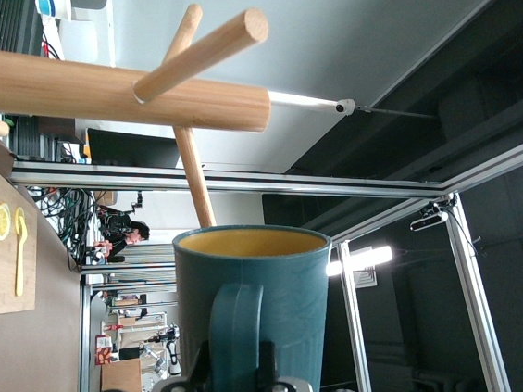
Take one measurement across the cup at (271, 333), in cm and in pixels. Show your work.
True span ~ 6.8 cm
Endpoints: (180, 333), (323, 333)
Apparent span = 323 - 180 = 143 px
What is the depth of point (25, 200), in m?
0.752
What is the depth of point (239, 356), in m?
0.129
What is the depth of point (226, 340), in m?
0.129
